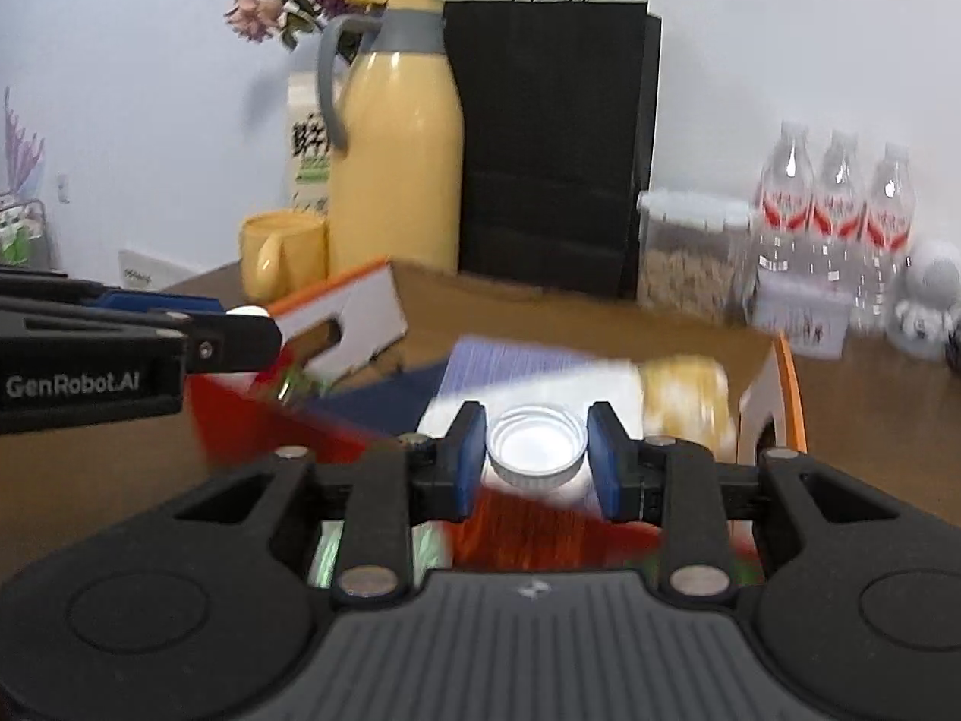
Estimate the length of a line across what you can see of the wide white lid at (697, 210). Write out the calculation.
True span: about 11.3 cm
Edges: (639, 202), (750, 218)
Span in pixels = sqrt((750 - 639)^2 + (218 - 202)^2) = 112 px
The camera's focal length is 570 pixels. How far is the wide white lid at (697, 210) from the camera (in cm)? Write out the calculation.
Distance = focal length * true span / span in pixels = 570 * 11.3 / 112 = 57.5 cm
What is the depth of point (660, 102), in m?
0.640
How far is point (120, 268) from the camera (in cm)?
114.7
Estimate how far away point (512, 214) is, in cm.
62.6
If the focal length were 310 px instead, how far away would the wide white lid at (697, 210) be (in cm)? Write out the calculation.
Distance = focal length * true span / span in pixels = 310 * 11.3 / 112 = 31.3 cm
